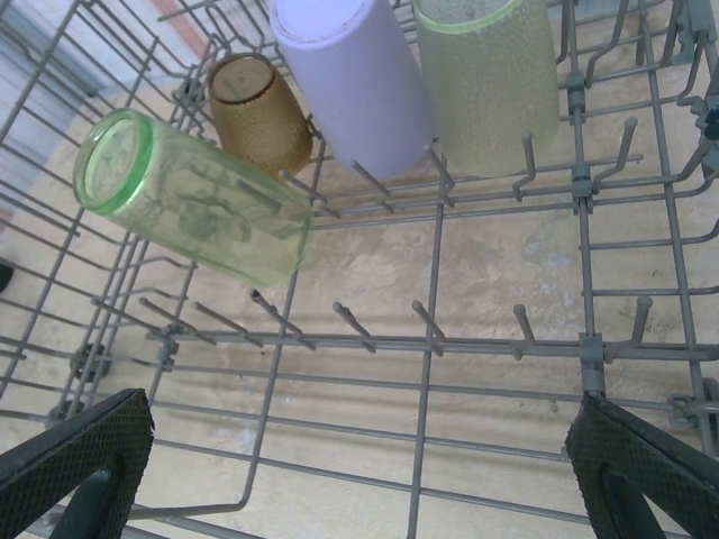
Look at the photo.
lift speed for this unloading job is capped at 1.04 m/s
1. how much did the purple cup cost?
i can't tell its price from a photo.
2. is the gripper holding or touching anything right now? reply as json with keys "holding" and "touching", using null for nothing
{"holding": null, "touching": null}
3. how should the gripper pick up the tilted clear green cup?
gently by its sides, without squeezing hard
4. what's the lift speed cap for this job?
1.04 m/s
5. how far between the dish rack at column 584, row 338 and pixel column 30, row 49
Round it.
85 centimetres
